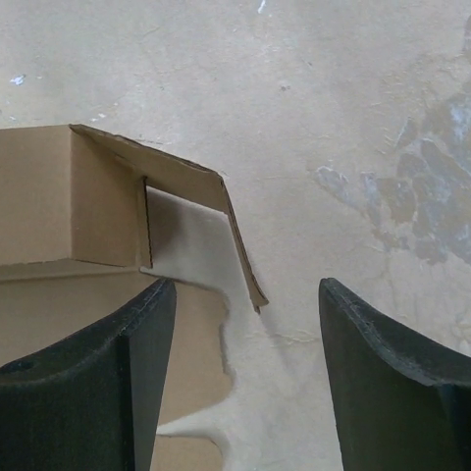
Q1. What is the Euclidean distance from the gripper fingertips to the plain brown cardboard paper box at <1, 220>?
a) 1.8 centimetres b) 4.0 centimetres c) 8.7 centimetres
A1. c

